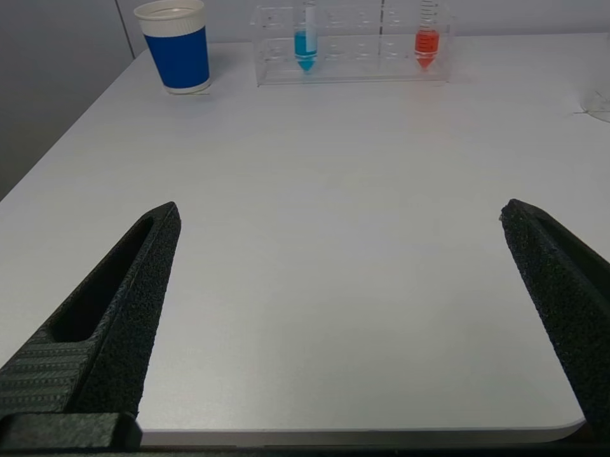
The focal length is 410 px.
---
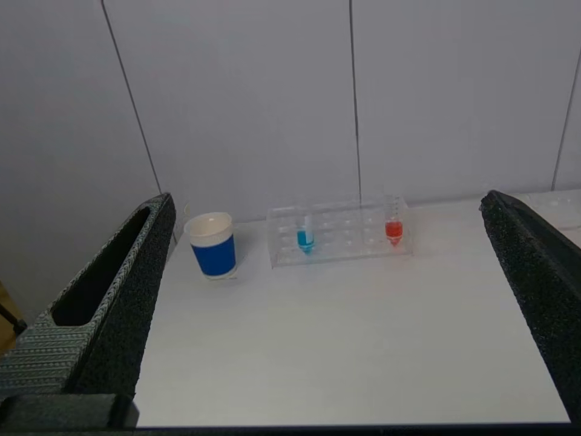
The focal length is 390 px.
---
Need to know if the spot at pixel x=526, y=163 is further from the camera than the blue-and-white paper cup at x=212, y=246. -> yep
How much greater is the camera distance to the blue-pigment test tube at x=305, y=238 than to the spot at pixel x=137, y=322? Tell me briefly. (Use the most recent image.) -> My estimate is 56.1cm.
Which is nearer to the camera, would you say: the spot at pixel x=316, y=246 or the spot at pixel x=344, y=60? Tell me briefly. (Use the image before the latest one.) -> That would be the spot at pixel x=316, y=246.
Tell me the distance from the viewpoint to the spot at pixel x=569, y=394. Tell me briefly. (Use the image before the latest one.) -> Maybe 20.8cm.
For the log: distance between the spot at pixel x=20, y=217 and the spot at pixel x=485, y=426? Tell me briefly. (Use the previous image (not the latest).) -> About 36.9cm.
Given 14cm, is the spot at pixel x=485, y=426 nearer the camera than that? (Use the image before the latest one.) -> nope
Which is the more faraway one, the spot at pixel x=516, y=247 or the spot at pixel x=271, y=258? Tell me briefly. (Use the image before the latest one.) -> Looks like the spot at pixel x=271, y=258.
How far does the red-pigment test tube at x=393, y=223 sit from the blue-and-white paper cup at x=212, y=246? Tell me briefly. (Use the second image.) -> I'd say 29.2cm.
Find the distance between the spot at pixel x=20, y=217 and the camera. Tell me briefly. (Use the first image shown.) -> I'd say 34.1cm.
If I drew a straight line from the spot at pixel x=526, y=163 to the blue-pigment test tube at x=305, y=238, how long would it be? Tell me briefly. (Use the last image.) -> I'd say 46.9cm.
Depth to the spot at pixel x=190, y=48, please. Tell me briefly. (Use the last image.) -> That's 66.2cm.
